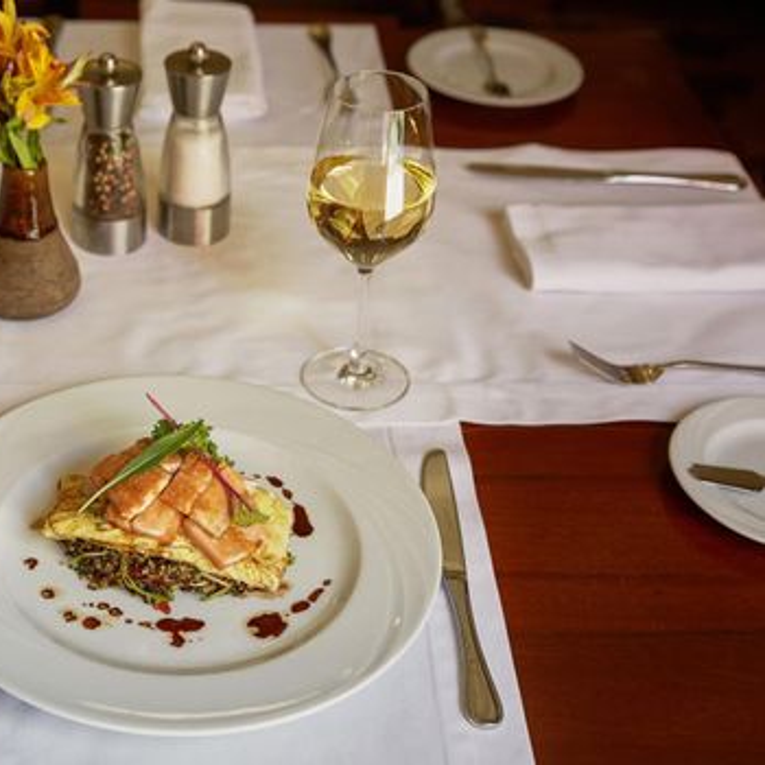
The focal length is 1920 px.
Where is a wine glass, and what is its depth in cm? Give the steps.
Location: (370, 215)
Edges: (352, 407), (383, 75)
Span in the image = √((383 − 352)² + (407 − 75)²) = 333 px
Real span ≈ 20.9 cm
Depth = focal length × real span / span in the image = 1920 × 20.9 / 333 = 120.5 cm
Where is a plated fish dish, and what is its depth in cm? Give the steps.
Location: (171, 521)
Edges: (53, 505), (289, 536)
Span in the image = √((289 − 53)² + (536 − 505)²) = 238 px
Real span ≈ 13.3 cm
Depth = focal length × real span / span in the image = 1920 × 13.3 / 238 = 107.3 cm
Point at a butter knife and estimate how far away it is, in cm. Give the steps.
Location: (615, 175)
Edges: (466, 167), (748, 182)
Span in the image = √((748 − 466)² + (182 − 167)²) = 282 px
Real span ≈ 21.6 cm
Depth = focal length × real span / span in the image = 1920 × 21.6 / 282 = 147.1 cm
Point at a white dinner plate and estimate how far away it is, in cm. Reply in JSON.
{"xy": [119, 630], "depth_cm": 105.4}
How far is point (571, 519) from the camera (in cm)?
115.6
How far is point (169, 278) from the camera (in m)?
1.354
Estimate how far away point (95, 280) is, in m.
1.348
